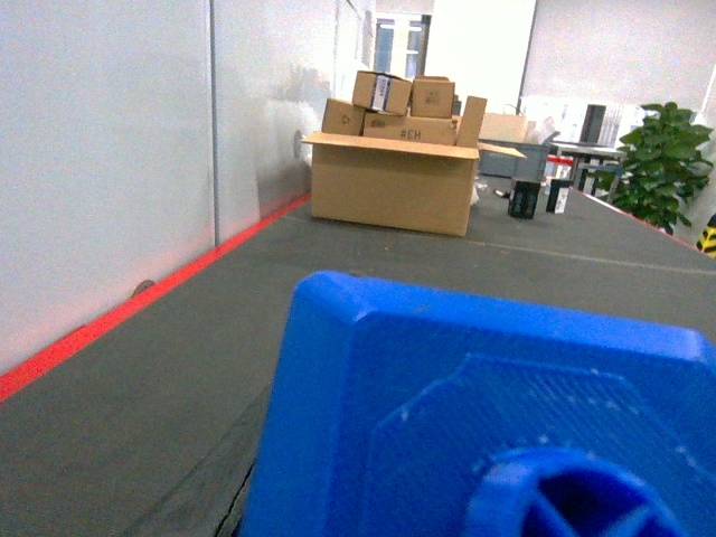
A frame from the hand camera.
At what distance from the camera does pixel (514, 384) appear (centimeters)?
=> 7.0cm
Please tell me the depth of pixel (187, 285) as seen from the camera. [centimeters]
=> 84.2cm
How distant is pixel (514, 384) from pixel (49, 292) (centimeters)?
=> 71.6cm
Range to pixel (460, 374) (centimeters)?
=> 6.8cm
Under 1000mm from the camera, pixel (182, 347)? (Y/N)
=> Y
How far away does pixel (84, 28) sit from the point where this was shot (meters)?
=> 0.631m
